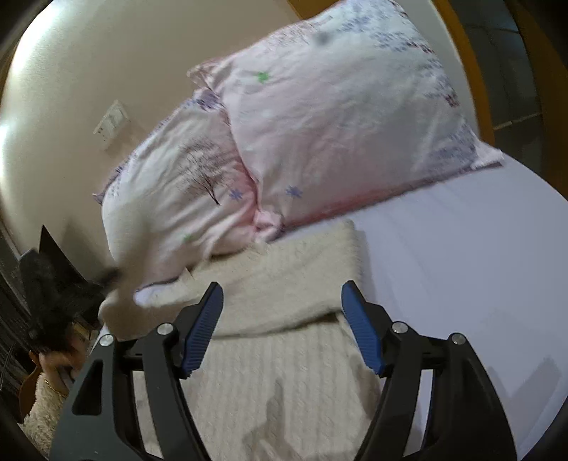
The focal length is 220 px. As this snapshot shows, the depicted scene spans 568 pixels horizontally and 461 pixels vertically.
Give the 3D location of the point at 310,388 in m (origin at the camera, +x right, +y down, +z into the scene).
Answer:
(0.025, 0.140, 0.159)

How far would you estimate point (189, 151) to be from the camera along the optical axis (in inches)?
14.67

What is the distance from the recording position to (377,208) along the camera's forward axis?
0.322 meters

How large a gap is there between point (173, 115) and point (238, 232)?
280mm

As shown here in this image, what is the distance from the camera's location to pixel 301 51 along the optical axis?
0.809ft

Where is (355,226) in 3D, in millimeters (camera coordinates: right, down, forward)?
(108, -9, 316)

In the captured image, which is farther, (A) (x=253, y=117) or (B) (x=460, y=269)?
(A) (x=253, y=117)

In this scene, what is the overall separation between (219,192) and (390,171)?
30.1cm

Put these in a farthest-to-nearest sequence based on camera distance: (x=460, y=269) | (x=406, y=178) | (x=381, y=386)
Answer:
(x=406, y=178), (x=460, y=269), (x=381, y=386)

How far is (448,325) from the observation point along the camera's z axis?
0.456ft

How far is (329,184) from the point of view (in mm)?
322

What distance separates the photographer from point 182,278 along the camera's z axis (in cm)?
44.5

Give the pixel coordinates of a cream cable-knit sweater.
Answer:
[284,354]

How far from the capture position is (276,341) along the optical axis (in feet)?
0.714

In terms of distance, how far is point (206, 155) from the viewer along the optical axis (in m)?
0.377

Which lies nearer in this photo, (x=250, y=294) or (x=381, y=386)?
(x=381, y=386)

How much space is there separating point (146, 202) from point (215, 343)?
1.108ft

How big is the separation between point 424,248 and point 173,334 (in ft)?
0.845

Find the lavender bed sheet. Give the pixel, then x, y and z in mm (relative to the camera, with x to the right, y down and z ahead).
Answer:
[462, 266], at (189, 36, 171)
